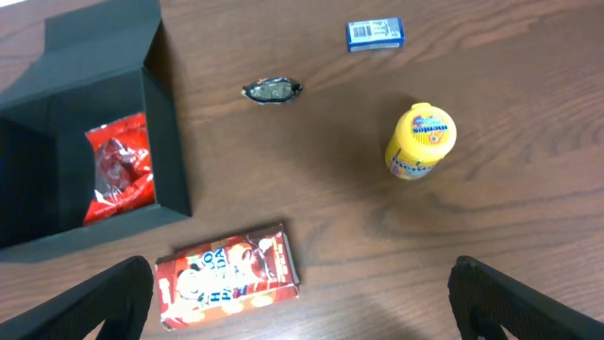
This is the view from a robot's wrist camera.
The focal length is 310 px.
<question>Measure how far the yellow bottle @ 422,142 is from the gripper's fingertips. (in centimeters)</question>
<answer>23.9</answer>
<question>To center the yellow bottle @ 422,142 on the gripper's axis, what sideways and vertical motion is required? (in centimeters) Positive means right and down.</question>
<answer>11.7, 2.8</answer>
